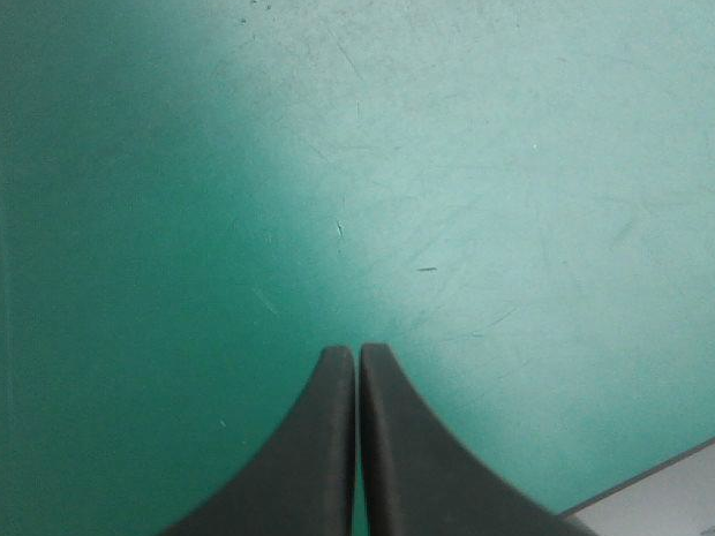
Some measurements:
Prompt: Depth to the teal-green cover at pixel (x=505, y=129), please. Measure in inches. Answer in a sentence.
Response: The teal-green cover at pixel (x=505, y=129) sits 11.6 in from the camera.

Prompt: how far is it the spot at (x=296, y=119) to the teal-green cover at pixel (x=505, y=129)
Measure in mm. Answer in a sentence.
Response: distance from the spot at (x=296, y=119) to the teal-green cover at pixel (x=505, y=129) is roughly 110 mm

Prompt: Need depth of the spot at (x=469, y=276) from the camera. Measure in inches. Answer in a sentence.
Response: The distance from the camera to the spot at (x=469, y=276) is 11.3 in.

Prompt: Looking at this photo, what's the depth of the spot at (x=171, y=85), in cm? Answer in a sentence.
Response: The distance from the camera to the spot at (x=171, y=85) is 31.4 cm.

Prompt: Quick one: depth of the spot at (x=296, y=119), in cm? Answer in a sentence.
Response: Along the camera's viewing axis, the spot at (x=296, y=119) is 30.5 cm out.

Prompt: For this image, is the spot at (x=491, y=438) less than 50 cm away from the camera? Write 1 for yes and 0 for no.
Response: 1

